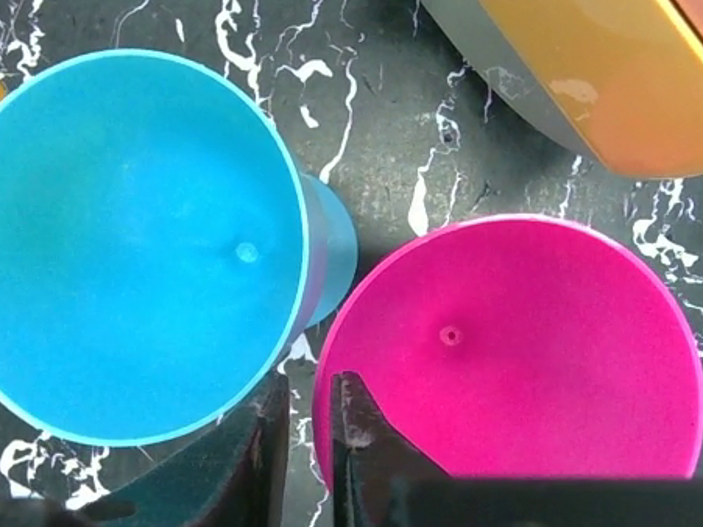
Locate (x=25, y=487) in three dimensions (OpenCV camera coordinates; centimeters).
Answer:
(-16.0, 10.9, 32.0)

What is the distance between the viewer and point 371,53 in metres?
0.30

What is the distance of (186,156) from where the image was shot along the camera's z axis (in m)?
0.19

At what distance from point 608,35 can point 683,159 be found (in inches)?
1.36

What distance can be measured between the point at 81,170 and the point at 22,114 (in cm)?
2.9

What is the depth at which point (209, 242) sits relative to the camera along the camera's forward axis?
236 millimetres

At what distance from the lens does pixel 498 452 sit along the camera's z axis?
19.1 cm

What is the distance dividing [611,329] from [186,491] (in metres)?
0.12

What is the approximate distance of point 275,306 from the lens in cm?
23.2

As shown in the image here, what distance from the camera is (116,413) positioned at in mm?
155

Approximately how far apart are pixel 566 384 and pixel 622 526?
15.7 cm

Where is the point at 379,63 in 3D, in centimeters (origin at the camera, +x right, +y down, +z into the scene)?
(1.2, -8.7, 30.3)

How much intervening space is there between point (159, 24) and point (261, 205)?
0.13 metres

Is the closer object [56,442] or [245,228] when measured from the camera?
[245,228]

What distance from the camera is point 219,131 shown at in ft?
0.58

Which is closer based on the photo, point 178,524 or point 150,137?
point 178,524

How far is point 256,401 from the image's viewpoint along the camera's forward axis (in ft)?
0.41

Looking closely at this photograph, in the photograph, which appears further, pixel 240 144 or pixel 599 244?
pixel 240 144

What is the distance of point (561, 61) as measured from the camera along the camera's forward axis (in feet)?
0.58

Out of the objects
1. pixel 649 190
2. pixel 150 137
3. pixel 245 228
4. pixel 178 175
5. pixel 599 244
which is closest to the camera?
pixel 599 244

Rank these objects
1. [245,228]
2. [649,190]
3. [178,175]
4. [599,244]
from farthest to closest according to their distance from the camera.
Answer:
1. [649,190]
2. [245,228]
3. [178,175]
4. [599,244]

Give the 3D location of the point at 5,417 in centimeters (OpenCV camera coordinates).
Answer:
(-16.8, 7.4, 31.9)

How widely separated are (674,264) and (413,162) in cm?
12.3
